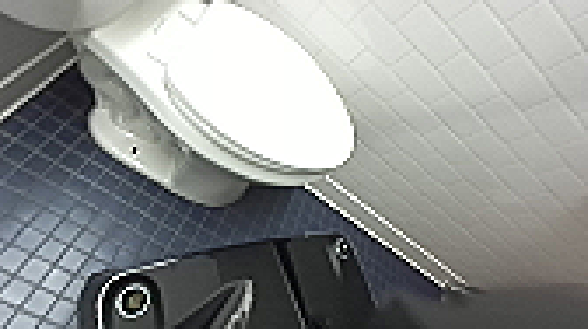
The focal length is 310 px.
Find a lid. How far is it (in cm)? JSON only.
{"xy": [253, 89], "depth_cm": 65.8}
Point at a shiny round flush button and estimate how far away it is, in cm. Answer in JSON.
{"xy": [134, 299], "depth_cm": 57.5}
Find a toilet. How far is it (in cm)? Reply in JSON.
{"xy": [218, 117], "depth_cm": 57.8}
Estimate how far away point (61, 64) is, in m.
0.933
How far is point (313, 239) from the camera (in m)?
0.849
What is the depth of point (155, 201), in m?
0.949
